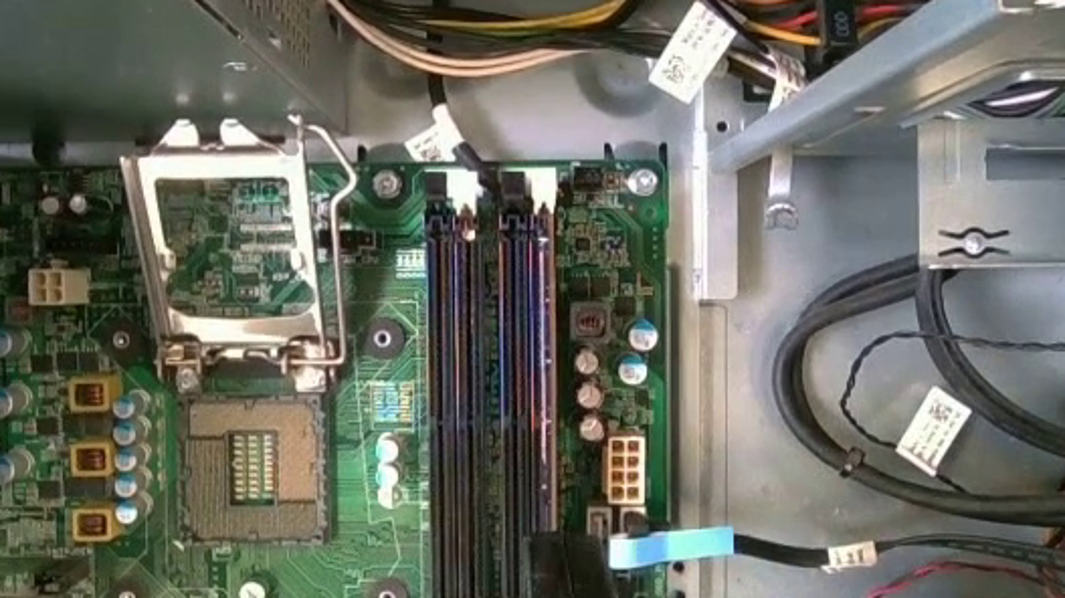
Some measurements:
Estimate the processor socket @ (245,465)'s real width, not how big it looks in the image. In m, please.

0.041 m

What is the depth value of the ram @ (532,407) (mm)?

222 mm

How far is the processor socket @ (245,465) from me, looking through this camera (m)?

0.228 m

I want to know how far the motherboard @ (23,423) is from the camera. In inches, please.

9.0 in

